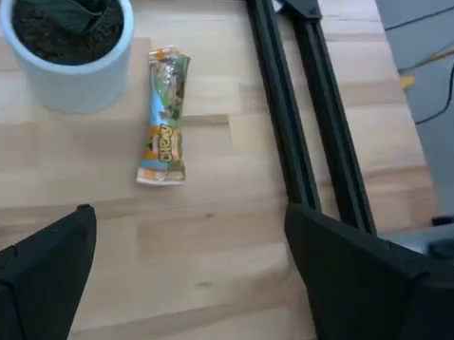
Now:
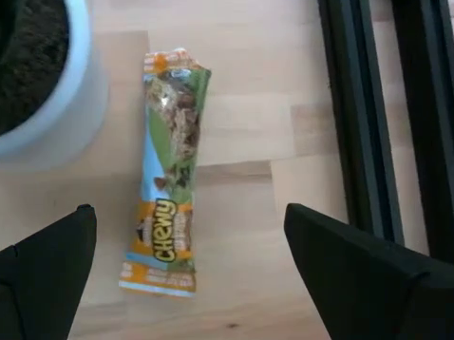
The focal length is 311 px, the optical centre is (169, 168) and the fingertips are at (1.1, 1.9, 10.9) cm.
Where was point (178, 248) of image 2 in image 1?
[174, 154]
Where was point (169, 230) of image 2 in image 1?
[168, 142]
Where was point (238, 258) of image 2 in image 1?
[211, 172]
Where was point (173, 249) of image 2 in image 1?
[171, 154]
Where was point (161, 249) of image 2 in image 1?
[164, 153]
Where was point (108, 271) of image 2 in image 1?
[126, 179]
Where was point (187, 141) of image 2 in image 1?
[177, 94]
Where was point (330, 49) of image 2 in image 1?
[259, 53]
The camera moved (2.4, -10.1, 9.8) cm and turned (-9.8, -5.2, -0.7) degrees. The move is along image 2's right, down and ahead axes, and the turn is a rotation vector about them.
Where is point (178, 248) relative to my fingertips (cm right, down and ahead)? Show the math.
Match in image 1: (174, 154)
Lens distortion: small
Corrected for the turn = (174, 154) rotated by (9.8, 5.2, 0.7) degrees = (203, 100)
Parallax in y = 100 - 248 = -148 px
Pixels from centre = 100 - 168 = -68 px
Depth = (focal length * move down - pixels from centre * move ahead) / parallax = (311 * (-10.1) - (-68) * 9.8) / (-148) = (-3141.1 - (-666.4)) / (-148) = -2474.7 / (-148) = 16.7 cm
Right of the camera = (x - centre x) * depth / focal length = (178 - 169) * 16.7 / 311 = 0.5 cm
Down from the camera = (y - centre y) * depth / focal length = (248 - 168) * 16.7 / 311 = 4.3 cm
Offset = (right, down, depth) - fingertips = (0.5, 4.3, 16.7) - (1.1, 1.9, 10.9) = (-0.6, 2.4, 5.8) cm
Between the fingers? no
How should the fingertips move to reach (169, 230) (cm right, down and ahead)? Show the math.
Match in image 1: (168, 142)
Lens distortion: small
Corrected for the turn = (168, 142) rotated by (9.8, 5.2, 0.7) degrees = (197, 87)
Parallax in y = 87 - 230 = -143 px
Pixels from centre = 87 - 168 = -81 px
Depth = (focal length * move down - pixels from centre * move ahead) / parallax = (311 * (-10.1) - (-81) * 9.8) / (-143) = (-3141.1 - (-793.8)) / (-143) = -2347.3 / (-143) = 16.4 cm
Right of the camera = (x - centre x) * depth / focal length = (169 - 169) * 16.4 / 311 = 0.0 cm
Down from the camera = (y - centre y) * depth / focal length = (230 - 168) * 16.4 / 311 = 3.3 cm
Offset = (right, down, depth) - fingertips = (0.0, 3.3, 16.4) - (1.1, 1.9, 10.9) = (-1.1, 1.4, 5.5) cm
Between the fingers? no
